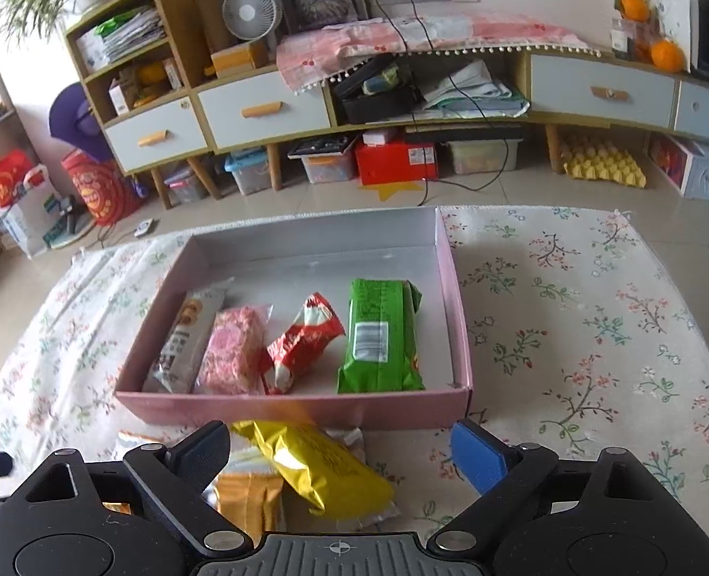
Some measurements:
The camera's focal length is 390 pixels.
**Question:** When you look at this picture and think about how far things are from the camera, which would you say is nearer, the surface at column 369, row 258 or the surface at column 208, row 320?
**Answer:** surface at column 208, row 320

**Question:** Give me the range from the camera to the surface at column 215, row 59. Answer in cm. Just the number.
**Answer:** 92.1

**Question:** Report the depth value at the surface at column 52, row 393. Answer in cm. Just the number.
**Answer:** 31.4

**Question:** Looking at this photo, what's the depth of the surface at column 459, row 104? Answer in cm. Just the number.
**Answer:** 92.6

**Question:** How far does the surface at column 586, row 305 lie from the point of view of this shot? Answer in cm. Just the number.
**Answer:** 29.2

